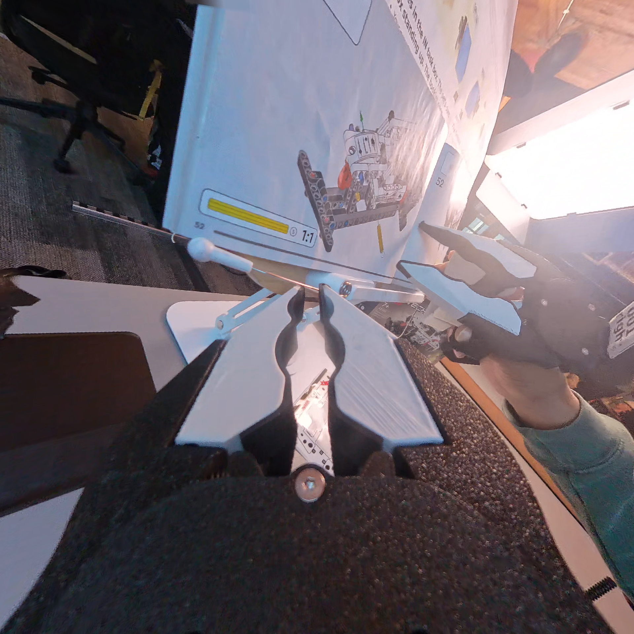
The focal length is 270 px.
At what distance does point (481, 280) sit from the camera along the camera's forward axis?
0.247 m

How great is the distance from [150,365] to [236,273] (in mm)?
1614

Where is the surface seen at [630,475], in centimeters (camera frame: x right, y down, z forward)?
(28.5, 14.5, 24.2)

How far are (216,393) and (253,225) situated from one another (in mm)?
75

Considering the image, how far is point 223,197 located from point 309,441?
249 mm

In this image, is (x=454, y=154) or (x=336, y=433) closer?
(x=336, y=433)

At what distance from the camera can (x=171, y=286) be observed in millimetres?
1328

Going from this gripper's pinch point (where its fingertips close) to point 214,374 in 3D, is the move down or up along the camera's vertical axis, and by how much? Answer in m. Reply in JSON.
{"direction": "down", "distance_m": 0.032}

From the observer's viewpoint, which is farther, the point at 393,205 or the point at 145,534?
the point at 393,205

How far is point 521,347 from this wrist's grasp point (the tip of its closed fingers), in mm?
160

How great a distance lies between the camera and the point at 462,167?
0.283m

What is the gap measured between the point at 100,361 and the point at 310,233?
19.8cm

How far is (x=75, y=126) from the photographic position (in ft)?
4.701

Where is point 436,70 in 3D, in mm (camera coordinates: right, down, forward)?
(80, -166, 179)

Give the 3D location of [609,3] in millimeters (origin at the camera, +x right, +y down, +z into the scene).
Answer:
(2655, -2847, 2418)

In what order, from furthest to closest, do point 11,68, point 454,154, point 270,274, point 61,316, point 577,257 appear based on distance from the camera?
point 11,68
point 577,257
point 454,154
point 61,316
point 270,274

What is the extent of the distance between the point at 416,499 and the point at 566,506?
2.700 ft

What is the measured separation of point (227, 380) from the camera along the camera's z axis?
80 mm

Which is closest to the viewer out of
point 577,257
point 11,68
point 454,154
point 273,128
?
point 273,128

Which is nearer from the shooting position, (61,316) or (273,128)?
(273,128)

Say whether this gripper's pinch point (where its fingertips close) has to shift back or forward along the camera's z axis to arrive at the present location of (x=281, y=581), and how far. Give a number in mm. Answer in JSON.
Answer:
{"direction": "back", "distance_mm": 112}

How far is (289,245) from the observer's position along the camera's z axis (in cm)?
13.6

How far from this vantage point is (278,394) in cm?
7.5

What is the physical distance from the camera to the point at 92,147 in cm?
170.6

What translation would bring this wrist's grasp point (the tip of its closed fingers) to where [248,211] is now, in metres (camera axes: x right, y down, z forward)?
(-0.029, -0.030, -0.040)

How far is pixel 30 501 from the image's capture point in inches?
5.61

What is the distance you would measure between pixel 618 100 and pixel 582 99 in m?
0.037
